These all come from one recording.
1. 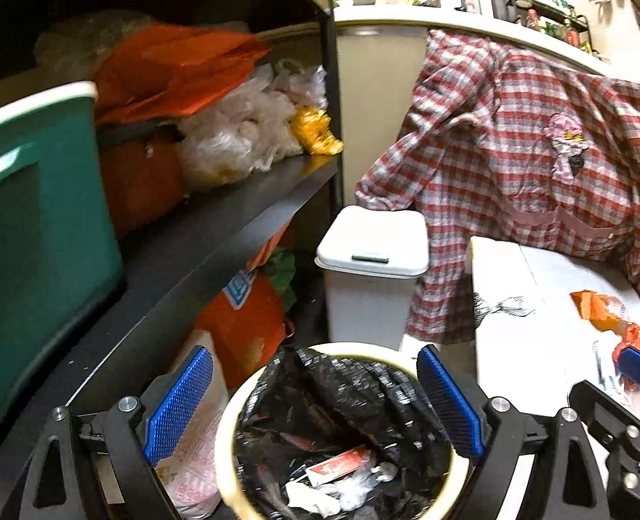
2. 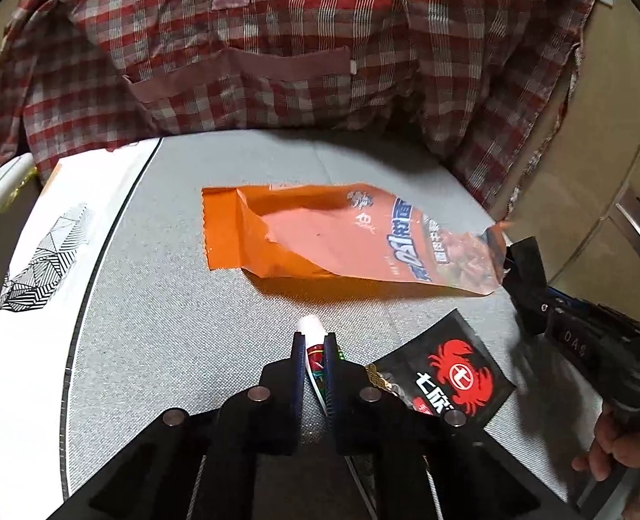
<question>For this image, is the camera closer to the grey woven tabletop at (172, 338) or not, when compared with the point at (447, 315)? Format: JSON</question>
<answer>{"result": true}</answer>
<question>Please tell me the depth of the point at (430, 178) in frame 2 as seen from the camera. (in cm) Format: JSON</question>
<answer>{"result_cm": 30.6}</answer>
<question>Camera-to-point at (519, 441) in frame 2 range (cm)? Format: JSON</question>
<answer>{"result_cm": 10.9}</answer>
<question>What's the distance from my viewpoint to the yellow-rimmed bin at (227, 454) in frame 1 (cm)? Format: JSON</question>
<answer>{"result_cm": 22.8}</answer>
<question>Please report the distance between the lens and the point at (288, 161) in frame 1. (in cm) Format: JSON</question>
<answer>{"result_cm": 53.4}</answer>
